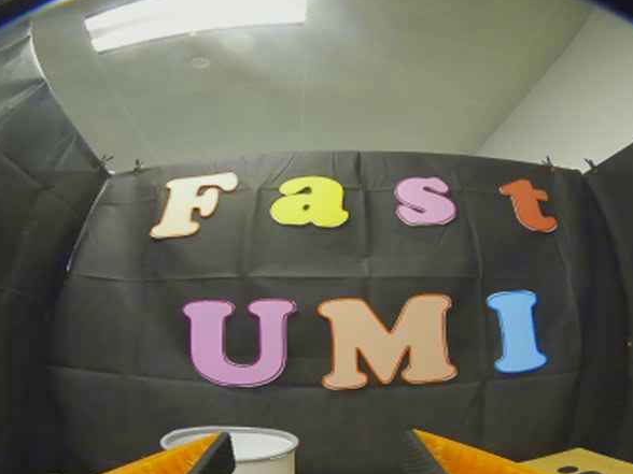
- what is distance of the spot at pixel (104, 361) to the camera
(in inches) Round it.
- 22 inches
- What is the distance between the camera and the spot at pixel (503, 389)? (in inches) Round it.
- 21 inches
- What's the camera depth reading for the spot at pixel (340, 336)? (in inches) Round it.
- 23 inches
